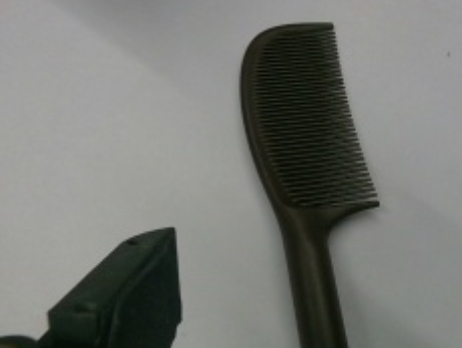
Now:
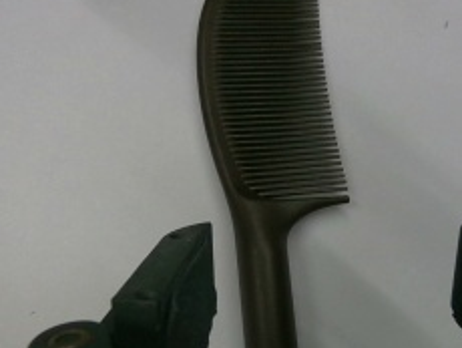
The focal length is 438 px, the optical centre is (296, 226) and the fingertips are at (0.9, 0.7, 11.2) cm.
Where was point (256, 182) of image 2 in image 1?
[296, 192]
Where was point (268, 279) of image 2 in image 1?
[315, 276]
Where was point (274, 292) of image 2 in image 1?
[321, 291]
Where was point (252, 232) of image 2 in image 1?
[297, 238]
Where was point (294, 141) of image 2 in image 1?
[326, 158]
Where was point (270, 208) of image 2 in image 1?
[310, 215]
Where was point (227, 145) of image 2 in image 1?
[269, 162]
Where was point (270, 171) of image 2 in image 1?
[307, 183]
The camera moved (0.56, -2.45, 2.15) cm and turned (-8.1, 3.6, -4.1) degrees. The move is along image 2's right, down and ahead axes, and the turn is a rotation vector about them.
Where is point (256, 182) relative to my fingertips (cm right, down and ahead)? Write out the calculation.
Same point in image 1: (296, 192)
Lens distortion: small
With the camera's turn undone = (296, 192) rotated by (8.1, -3.6, 4.1) degrees = (273, 128)
Parallax in y = 128 - 182 = -54 px
Pixels from centre = 128 - 226 = -98 px
Depth = (focal length * move down - pixels from centre * move ahead) / parallax = (438 * (-2.45) - (-98) * 2.15) / (-54) = (-1073.1 - (-210.7)) / (-54) = -862.4 / (-54) = 16.0 cm
Right of the camera = (x - centre x) * depth / focal length = (256 - 296) * 16.0 / 438 = -1.5 cm
Down from the camera = (y - centre y) * depth / focal length = (182 - 226) * 16.0 / 438 = -1.6 cm
From the fingertips = (right, down, depth) - fingertips = (-1.5, -1.6, 16.0) - (0.9, 0.7, 11.2) = (-2.4, -2.3, 4.8) cm
Would closing now pinch that exact spot? no
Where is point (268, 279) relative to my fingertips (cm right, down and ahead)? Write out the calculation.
Same point in image 1: (315, 276)
Lens distortion: small
With the camera's turn undone = (315, 276) rotated by (8.1, -3.6, 4.1) degrees = (286, 214)
Parallax in y = 214 - 279 = -65 px
Pixels from centre = 214 - 226 = -12 px
Depth = (focal length * move down - pixels from centre * move ahead) / parallax = (438 * (-2.45) - (-12) * 2.15) / (-65) = (-1073.1 - (-25.8)) / (-65) = -1047.3 / (-65) = 16.1 cm
Right of the camera = (x - centre x) * depth / focal length = (268 - 296) * 16.1 / 438 = -1.0 cm
Down from the camera = (y - centre y) * depth / focal length = (279 - 226) * 16.1 / 438 = 1.9 cm
From the fingertips = (right, down, depth) - fingertips = (-1.0, 1.9, 16.1) - (0.9, 0.7, 11.2) = (-1.9, 1.2, 4.9) cm
Would closing now pinch that exact spot? no
